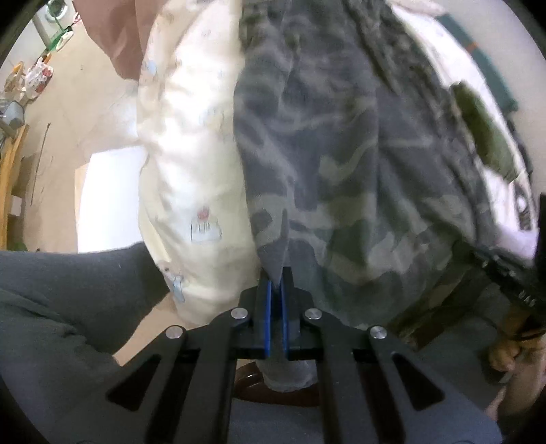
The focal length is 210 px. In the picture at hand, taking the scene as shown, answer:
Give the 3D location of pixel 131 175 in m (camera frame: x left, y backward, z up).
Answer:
(0.403, -0.492, 0.125)

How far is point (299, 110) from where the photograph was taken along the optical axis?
0.547ft

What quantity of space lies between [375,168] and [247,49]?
0.157m

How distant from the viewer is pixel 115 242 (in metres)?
0.457

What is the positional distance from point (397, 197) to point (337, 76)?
137 millimetres

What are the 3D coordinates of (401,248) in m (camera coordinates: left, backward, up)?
(-0.112, -0.159, -0.026)

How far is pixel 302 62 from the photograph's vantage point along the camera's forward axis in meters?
0.174

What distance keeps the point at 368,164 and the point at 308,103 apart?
2.98 inches

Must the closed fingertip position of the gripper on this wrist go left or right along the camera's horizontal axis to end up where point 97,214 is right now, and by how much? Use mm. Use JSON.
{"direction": "left", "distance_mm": 512}

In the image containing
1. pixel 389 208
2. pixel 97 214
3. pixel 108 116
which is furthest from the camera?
pixel 108 116

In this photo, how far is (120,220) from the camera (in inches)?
18.44

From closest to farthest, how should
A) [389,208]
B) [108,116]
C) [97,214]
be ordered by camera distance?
[389,208], [97,214], [108,116]

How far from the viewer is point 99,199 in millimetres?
462

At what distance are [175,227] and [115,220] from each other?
0.500 m

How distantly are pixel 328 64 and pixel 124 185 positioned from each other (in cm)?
57.5

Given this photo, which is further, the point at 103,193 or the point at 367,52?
the point at 103,193

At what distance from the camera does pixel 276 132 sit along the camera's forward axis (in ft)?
0.514

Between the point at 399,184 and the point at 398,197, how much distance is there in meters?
0.013

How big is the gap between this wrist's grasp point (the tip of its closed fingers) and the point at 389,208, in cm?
11.3

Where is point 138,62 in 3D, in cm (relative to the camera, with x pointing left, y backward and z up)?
(49.8, -49.0, 57.4)

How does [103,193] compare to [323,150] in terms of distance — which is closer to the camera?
[323,150]

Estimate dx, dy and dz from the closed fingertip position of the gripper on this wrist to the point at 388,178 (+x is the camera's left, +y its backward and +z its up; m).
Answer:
(-0.101, -0.033, 0.071)

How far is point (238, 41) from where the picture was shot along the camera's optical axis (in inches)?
5.48

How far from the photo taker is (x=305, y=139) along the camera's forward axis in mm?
166

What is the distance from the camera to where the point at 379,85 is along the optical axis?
17.9cm

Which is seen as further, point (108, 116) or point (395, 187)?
point (108, 116)
